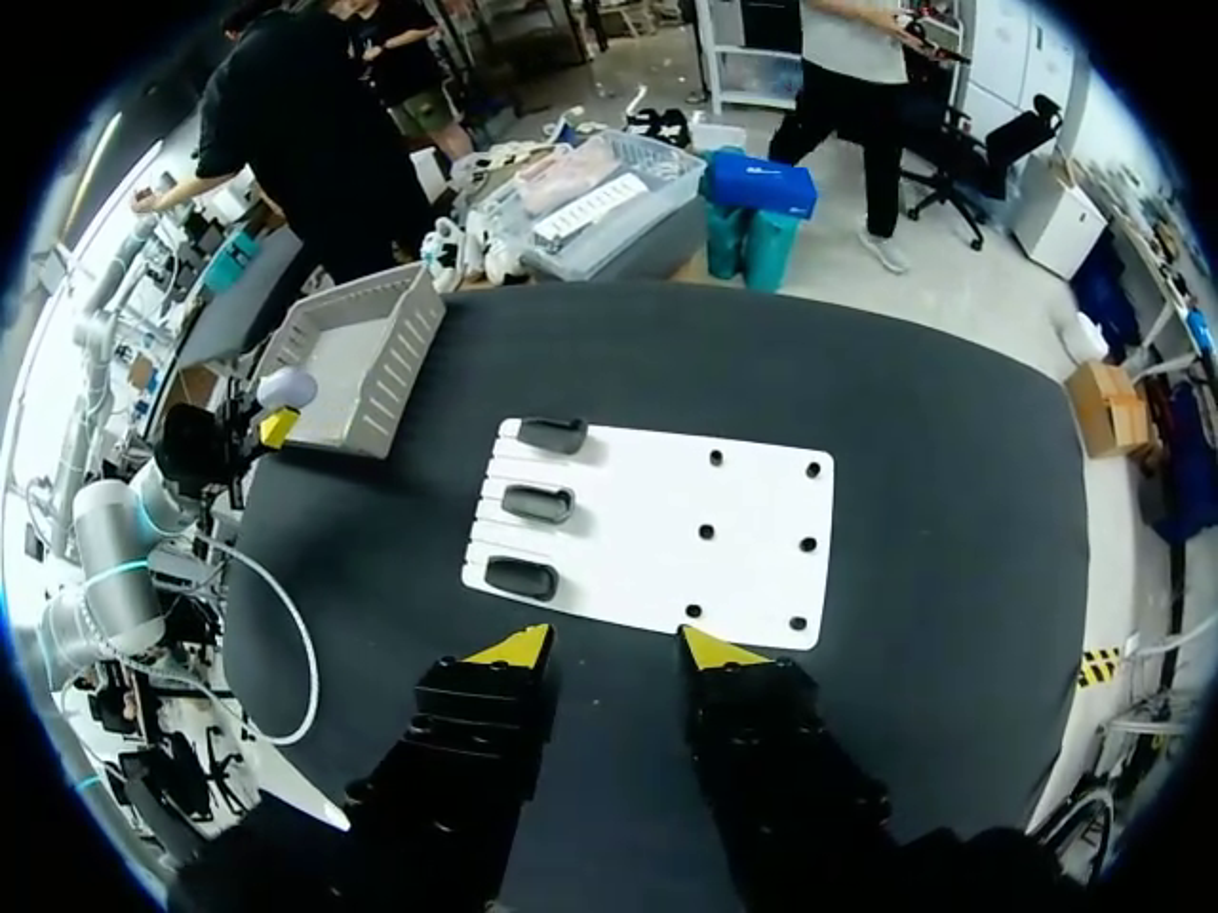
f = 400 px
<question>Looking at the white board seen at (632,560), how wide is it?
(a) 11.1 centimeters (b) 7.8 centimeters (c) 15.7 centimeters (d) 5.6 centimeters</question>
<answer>(c)</answer>
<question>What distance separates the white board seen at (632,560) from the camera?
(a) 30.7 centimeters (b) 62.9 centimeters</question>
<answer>(a)</answer>
